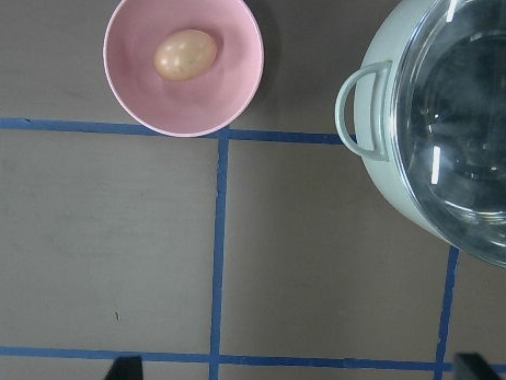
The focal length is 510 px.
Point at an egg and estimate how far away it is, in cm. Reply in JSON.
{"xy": [186, 53], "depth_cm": 44.3}
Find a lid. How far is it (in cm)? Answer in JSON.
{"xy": [482, 107], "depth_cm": 43.3}
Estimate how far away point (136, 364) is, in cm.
13.9
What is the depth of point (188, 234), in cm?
50.8
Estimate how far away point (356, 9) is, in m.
0.473
